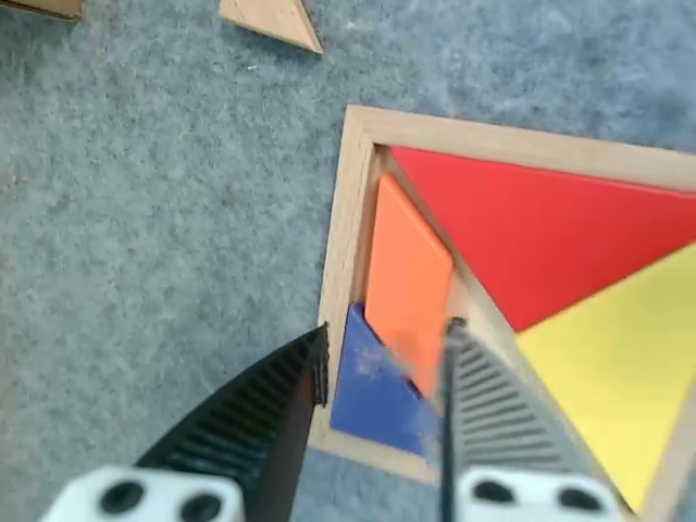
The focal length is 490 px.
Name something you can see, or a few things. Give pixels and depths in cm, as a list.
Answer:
- wooden tray [346,218]: 15.4 cm

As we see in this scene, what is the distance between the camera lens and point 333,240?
0.16 metres

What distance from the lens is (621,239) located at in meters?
0.13

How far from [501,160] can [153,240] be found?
0.13 meters

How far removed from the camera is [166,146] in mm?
177

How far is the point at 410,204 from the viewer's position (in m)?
0.15

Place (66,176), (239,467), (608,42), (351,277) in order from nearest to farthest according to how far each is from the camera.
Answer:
(239,467)
(608,42)
(351,277)
(66,176)

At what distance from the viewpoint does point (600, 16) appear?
5.04 inches

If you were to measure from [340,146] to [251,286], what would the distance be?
0.06m

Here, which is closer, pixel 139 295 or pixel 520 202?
pixel 520 202

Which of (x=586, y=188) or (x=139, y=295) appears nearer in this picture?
(x=586, y=188)

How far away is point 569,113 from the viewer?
0.14 metres

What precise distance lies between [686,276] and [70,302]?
22.3 centimetres

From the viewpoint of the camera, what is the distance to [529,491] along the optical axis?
0.236 ft

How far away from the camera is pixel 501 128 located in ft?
0.44

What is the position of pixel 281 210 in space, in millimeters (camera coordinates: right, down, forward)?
(-23, -18, 169)

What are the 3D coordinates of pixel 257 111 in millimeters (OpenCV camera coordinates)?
(-30, -50, 163)

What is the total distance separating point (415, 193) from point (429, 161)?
1.2cm
